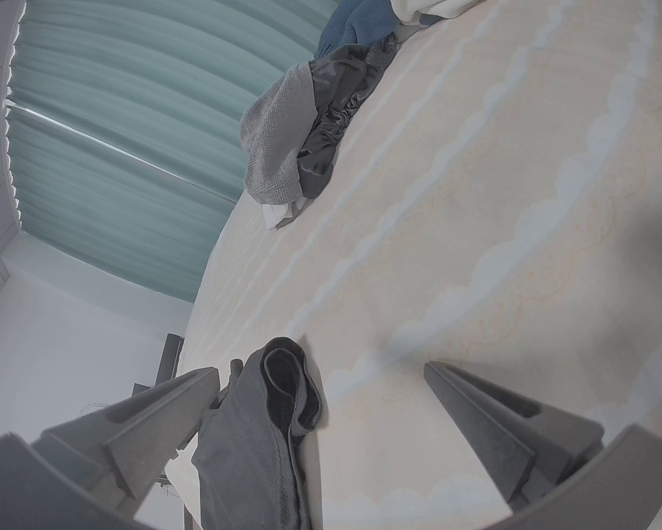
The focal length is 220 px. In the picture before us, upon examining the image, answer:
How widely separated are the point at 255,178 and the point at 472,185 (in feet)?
0.81

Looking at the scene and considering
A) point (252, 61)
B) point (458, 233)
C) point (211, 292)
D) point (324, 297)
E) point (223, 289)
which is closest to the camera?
point (458, 233)

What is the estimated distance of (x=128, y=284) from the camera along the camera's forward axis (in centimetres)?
202.8

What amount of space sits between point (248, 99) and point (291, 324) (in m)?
1.50

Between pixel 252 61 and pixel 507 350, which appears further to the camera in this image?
pixel 252 61

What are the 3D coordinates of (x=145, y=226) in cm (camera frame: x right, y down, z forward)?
(-167.4, -34.1, 162.3)

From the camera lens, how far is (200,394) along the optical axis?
0.07m

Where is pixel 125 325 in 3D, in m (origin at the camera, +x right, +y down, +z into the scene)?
(-2.286, 0.708, 1.881)

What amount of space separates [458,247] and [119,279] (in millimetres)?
3139

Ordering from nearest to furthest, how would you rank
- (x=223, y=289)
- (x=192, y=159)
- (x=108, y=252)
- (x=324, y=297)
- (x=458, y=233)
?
(x=458, y=233), (x=324, y=297), (x=223, y=289), (x=192, y=159), (x=108, y=252)

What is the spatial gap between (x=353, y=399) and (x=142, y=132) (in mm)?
1893

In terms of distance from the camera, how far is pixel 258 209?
0.58 metres

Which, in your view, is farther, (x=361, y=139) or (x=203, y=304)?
(x=203, y=304)

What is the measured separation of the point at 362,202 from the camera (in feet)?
0.63

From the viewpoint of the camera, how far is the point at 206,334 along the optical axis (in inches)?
22.85

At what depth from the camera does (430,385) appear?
90 millimetres

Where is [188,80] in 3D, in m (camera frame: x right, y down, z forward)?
(-0.848, -1.119, 0.951)

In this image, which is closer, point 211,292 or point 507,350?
point 507,350

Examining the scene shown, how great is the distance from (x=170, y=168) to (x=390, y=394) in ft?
6.20

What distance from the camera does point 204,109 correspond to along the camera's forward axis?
3.643 ft

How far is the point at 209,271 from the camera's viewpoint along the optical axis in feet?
3.83

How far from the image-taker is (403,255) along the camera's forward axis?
136mm

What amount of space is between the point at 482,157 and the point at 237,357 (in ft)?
1.19
